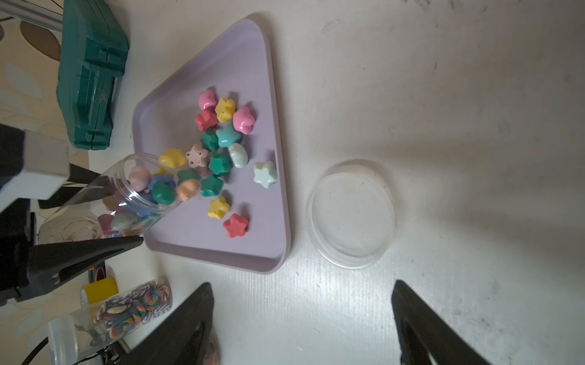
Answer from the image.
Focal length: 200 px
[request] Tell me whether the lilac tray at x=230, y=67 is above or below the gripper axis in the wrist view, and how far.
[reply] 8.9 cm up
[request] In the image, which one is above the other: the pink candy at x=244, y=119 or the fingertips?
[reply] the pink candy at x=244, y=119
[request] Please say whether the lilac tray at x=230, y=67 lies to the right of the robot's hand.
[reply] no
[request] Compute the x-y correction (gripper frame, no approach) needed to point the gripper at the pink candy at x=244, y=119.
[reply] 5.1 cm left, then 4.8 cm up
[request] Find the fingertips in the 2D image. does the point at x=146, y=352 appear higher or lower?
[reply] lower
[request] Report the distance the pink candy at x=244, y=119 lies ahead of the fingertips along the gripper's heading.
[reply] 13.3 cm
